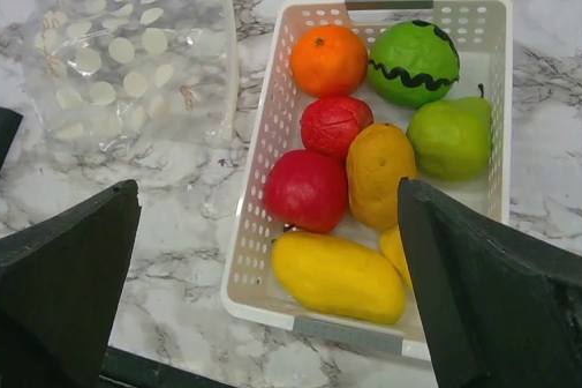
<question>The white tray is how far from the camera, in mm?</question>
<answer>Roughly 407 mm</answer>
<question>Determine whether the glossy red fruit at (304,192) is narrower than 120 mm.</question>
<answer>Yes</answer>
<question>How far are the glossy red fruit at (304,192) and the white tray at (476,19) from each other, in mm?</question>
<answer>Roughly 220 mm</answer>
